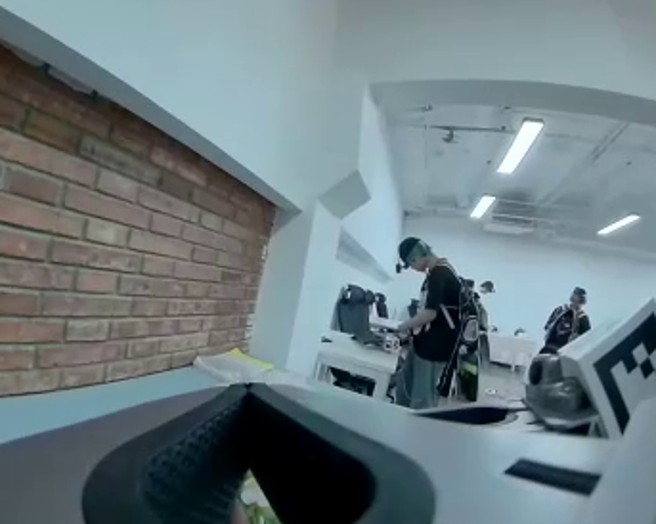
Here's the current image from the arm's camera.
Could you estimate how far the point at [354, 312] is from the camera in inches? A rough figure will do.
Answer:
Roughly 108 in from the viewpoint.
Would you say the point at [71, 276] sits under 43 in away from the camera?
Answer:
yes
i need the depth for the point at [305, 113]
Give it in inches. A rough figure will do.
Answer:
The camera is 45 in from the point at [305, 113].
For this image, determine the depth of the point at [450, 96]. Give it in inches. A rough figure will do.
Answer:
Estimated at 54 in.
